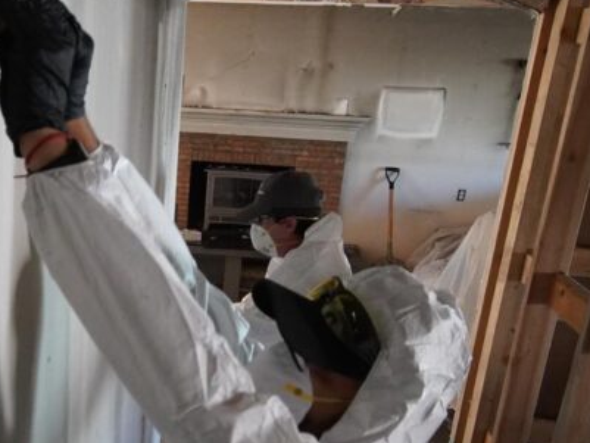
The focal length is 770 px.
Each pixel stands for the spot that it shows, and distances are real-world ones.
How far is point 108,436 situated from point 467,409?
4.77 ft

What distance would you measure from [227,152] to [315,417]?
17.9 feet

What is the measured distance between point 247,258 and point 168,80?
431 cm

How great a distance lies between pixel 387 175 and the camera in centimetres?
668

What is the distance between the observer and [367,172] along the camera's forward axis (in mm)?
6785

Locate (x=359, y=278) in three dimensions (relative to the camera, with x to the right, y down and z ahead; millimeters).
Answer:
(118, 115, 1537)

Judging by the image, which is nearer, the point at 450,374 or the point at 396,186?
the point at 450,374

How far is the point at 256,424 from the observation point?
91cm

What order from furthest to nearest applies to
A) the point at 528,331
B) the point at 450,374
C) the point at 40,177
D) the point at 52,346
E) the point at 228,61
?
the point at 228,61, the point at 528,331, the point at 450,374, the point at 52,346, the point at 40,177

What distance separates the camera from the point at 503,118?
6.81 metres

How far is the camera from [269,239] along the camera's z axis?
212cm

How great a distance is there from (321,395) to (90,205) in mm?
725

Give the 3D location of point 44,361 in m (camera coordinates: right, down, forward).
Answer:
(-0.39, 0.22, 1.14)

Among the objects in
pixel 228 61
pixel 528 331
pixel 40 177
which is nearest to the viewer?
pixel 40 177

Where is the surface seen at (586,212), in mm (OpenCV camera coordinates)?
(889, -9, 2691)

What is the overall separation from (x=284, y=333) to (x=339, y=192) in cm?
550

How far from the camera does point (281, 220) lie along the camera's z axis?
206 cm

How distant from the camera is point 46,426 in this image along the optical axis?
3.79 feet

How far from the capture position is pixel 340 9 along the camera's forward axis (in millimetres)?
6573

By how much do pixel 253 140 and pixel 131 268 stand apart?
19.5 ft

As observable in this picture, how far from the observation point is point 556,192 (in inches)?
95.4

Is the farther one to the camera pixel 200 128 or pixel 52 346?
pixel 200 128

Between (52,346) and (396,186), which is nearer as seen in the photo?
(52,346)
